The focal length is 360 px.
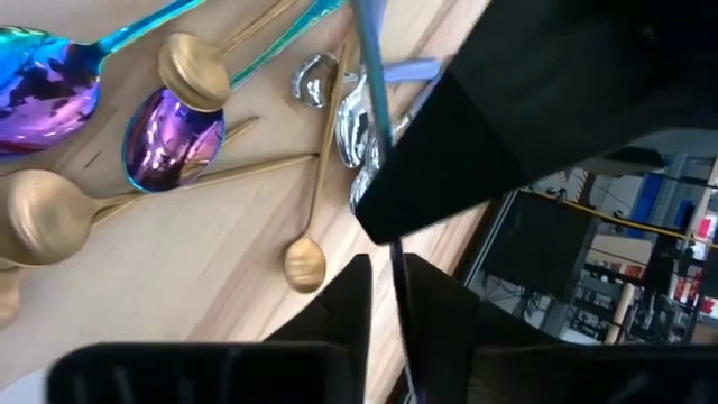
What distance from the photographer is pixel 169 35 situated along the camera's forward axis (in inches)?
6.96

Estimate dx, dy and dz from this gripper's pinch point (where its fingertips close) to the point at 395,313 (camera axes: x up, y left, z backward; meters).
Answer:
(-0.095, -0.031, -0.275)

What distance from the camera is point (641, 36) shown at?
0.204ft

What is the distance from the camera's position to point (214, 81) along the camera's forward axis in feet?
0.61

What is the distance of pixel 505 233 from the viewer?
2305 millimetres

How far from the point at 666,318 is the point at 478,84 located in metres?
3.09

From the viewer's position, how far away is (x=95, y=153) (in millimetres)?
168

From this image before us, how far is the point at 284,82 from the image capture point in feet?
0.75

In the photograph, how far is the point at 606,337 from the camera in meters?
2.20

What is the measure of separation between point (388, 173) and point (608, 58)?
46 mm

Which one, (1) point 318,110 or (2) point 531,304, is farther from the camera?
(2) point 531,304

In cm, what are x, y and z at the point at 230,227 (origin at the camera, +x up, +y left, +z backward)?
(-1.3, 7.8, -22.6)

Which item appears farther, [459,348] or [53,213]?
[53,213]

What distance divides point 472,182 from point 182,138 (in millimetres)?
144

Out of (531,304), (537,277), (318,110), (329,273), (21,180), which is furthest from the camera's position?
(531,304)

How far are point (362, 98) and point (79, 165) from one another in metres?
0.18

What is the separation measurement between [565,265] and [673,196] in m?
2.03

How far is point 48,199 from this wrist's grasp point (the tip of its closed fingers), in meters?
0.14

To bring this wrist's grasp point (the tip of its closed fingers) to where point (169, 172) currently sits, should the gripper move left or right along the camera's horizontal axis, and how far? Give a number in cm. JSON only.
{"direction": "left", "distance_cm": 9.6}

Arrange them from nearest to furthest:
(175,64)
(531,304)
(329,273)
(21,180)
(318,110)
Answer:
1. (21,180)
2. (175,64)
3. (318,110)
4. (329,273)
5. (531,304)

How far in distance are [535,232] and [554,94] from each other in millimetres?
2399

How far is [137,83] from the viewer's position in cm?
17.3

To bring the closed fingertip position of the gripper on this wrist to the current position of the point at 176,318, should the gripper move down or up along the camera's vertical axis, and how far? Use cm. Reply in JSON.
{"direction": "down", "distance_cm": 4.8}

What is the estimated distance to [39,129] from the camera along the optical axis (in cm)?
14.1

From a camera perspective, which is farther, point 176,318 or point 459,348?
point 176,318

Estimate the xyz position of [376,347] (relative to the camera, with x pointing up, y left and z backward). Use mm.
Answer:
(-146, -21, -375)

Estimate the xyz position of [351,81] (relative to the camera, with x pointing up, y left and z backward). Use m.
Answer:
(0.091, 0.003, -0.265)
